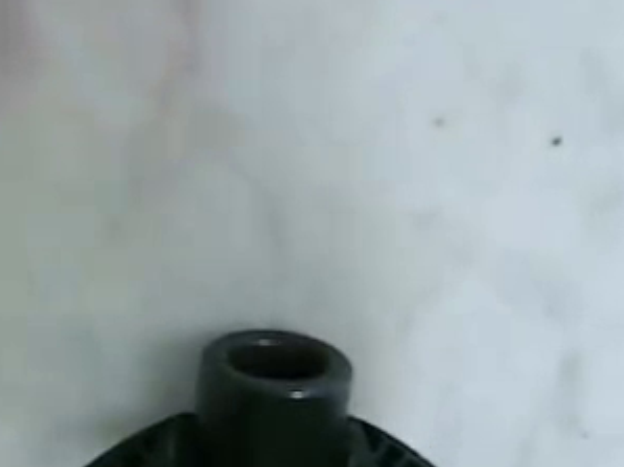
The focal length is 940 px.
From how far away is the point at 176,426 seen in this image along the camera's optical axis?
0.397 feet

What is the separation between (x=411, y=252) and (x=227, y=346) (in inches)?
1.04

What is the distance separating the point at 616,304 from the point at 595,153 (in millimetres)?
20

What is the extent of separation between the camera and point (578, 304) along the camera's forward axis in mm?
123

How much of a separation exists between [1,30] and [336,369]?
0.188 ft

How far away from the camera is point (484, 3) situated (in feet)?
0.37

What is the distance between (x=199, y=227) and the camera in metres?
0.12

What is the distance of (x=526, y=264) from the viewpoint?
12.2cm

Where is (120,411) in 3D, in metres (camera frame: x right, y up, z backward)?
(-0.027, -0.025, -0.130)

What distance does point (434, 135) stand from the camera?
116 millimetres

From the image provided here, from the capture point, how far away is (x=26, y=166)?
0.12 meters

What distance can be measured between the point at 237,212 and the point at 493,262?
0.03 metres

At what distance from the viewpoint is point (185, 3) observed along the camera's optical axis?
0.11 m

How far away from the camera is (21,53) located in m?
0.11

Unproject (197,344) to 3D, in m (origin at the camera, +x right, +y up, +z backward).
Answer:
(-0.015, -0.015, -0.126)

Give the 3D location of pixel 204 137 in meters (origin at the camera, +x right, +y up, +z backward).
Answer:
(-0.013, 0.012, -0.116)
